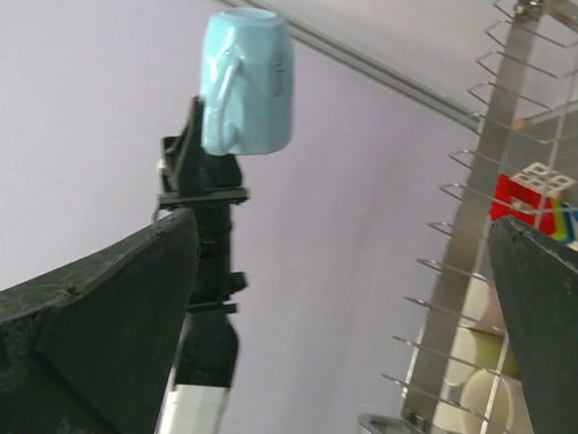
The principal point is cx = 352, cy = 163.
Q1. Locate the light blue mug in 3D relative to the camera. Output x, y, z in centimetres, where the axes are x right, y down, z forward.
A1. (-8.1, -9.1, 39.0)

Q2. Give me the signed offset of the cup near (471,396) from the camera along each of the axes x right, y down, z forward, in centimetres.
A2. (15.5, 30.2, 64.3)

